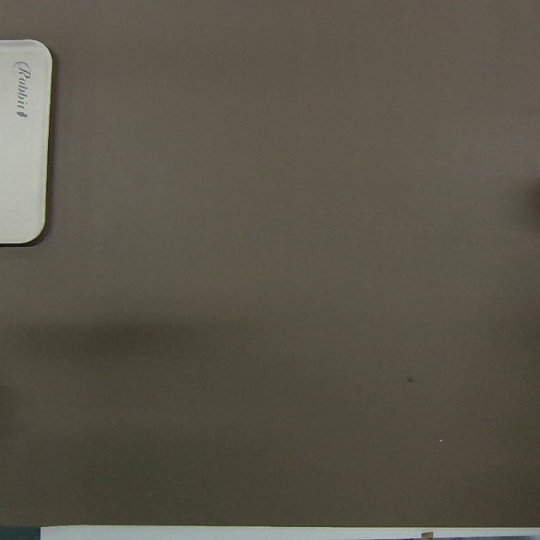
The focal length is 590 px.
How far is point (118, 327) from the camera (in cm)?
84.4
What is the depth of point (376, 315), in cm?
84.5
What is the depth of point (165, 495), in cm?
81.6
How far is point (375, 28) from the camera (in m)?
0.890
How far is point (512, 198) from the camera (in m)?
0.868
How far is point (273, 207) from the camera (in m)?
0.860
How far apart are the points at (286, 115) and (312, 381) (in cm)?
39.2
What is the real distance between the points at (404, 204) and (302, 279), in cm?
18.7
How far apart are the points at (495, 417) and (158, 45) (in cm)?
73.9
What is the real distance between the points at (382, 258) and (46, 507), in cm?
58.1
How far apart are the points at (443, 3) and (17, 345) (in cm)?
80.8
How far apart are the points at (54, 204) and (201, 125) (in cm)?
24.2
